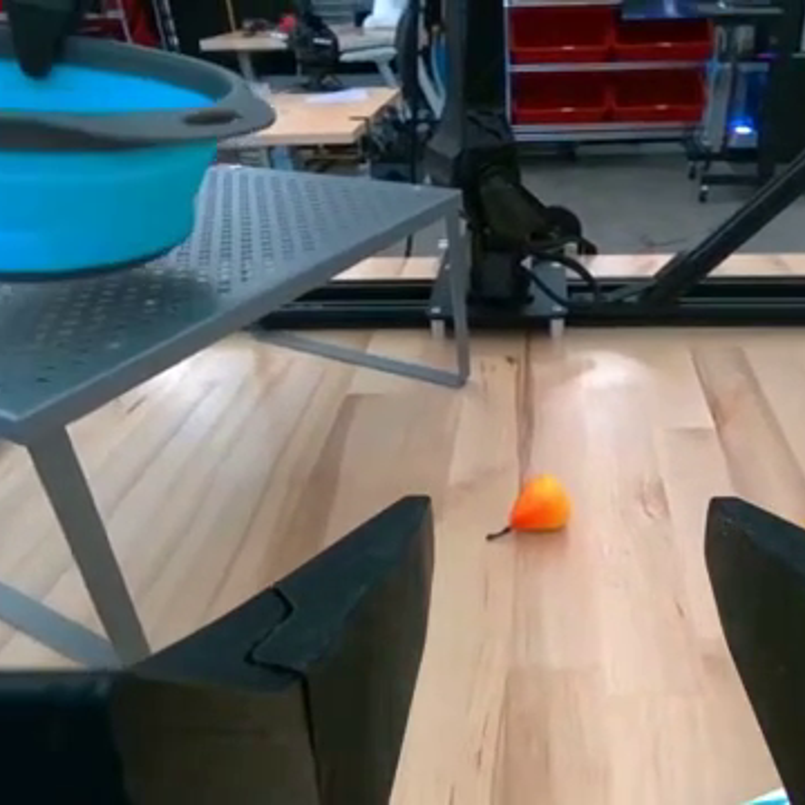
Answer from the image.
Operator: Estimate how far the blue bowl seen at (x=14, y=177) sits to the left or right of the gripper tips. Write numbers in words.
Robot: twenty centimetres to the left
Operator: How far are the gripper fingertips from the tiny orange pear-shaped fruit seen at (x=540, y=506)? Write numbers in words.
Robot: thirty-one centimetres
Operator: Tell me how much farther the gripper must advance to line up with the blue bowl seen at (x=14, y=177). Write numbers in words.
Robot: nineteen centimetres
